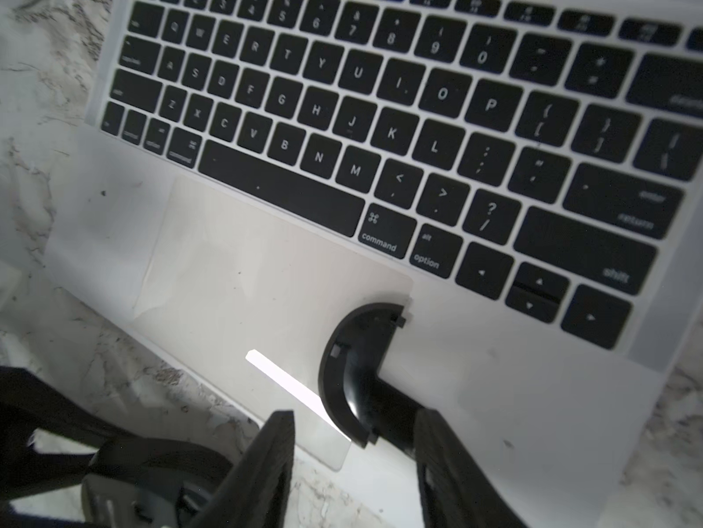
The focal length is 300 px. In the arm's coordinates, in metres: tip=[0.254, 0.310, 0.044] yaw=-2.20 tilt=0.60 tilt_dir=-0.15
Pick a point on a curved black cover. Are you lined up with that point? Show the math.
Curved black cover: at (352, 361)
Where the gripper would land if it went straight down: (380, 400)
Error right in the image ≈ -0.011 m
Error up in the image ≈ 0.014 m
Image right, in the arm's axes = (cos(yaw), sin(yaw)) = (cos(-2.20), sin(-2.20)) = (-0.589, -0.808)
Image up, in the arm's axes = (-sin(yaw), cos(yaw)) = (0.808, -0.589)
Move = error right · image right + error up · image up = -0.011 · (-0.589, -0.808) + 0.014 · (0.808, -0.589) = (0.018, 0.001) m
Goal = tip + move = (0.254, 0.310) + (0.018, 0.001) = (0.272, 0.311) m
Distance to move = √(0.018² + 0.001²) = 0.018 m
Lined up (within 0.02 m)? 0.018 < 0.02, so yes
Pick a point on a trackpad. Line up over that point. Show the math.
Trackpad: at (243, 283)
Where the gripper would land if it went straight down: (380, 400)
Error right in the image ≈ -0.068 m
Error up in the image ≈ 0.044 m
Image right, in the arm's axes = (cos(yaw), sin(yaw)) = (cos(-2.20), sin(-2.20)) = (-0.589, -0.808)
Image up, in the arm's axes = (-sin(yaw), cos(yaw)) = (0.808, -0.589)
Move = error right · image right + error up · image up = -0.068 · (-0.589, -0.808) + 0.044 · (0.808, -0.589) = (0.076, 0.029) m
Goal = tip + move = (0.254, 0.310) + (0.076, 0.029) = (0.330, 0.339) m
Distance to move = √(0.076² + 0.029²) = 0.081 m
Lined up to begin with (within 0.02 m)? 0.081 ≥ 0.02, so no
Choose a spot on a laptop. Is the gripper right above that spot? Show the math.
Laptop: at (379, 115)
Where the gripper would land if it went straight down: (380, 400)
Error right in the image ≈ 0.000 m
Error up in the image ≈ 0.112 m
Image right, in the arm's axes = (cos(yaw), sin(yaw)) = (cos(-2.20), sin(-2.20)) = (-0.589, -0.808)
Image up, in the arm's axes = (-sin(yaw), cos(yaw)) = (0.808, -0.589)
Move = error right · image right + error up · image up = 0.000 · (-0.589, -0.808) + 0.112 · (0.808, -0.589) = (0.090, -0.066) m
Goal = tip + move = (0.254, 0.310) + (0.090, -0.066) = (0.344, 0.244) m
Distance to move = √(0.090² + (-0.066)²) = 0.112 m
Lined up (within 0.02 m)? 0.112 ≥ 0.02, so no
